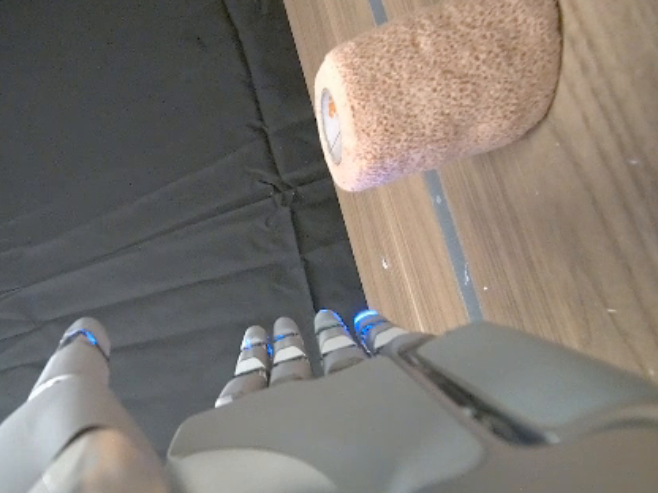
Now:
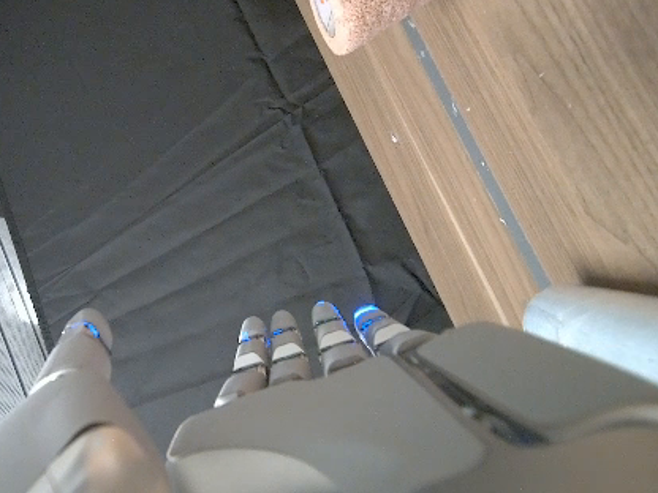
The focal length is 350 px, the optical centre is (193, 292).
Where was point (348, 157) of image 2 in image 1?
[333, 254]
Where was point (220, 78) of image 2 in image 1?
[217, 136]
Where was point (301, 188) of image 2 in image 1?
[278, 273]
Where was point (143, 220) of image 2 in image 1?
[107, 259]
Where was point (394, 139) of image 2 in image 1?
[385, 265]
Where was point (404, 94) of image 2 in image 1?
[405, 227]
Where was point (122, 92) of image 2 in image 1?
[114, 121]
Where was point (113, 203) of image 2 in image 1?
[79, 232]
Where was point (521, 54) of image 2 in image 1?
[582, 268]
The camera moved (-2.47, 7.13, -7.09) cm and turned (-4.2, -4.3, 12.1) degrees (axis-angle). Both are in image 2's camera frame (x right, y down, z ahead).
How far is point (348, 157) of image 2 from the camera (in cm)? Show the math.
Match in image 1: (333, 254)
Lens distortion: small, but non-square pixels can throw off triangulation
Depth by eye ~ 62.6 cm
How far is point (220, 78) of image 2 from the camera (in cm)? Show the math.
Match in image 1: (217, 136)
Lens distortion: small, but non-square pixels can throw off triangulation
Depth by eye ~ 72.0 cm
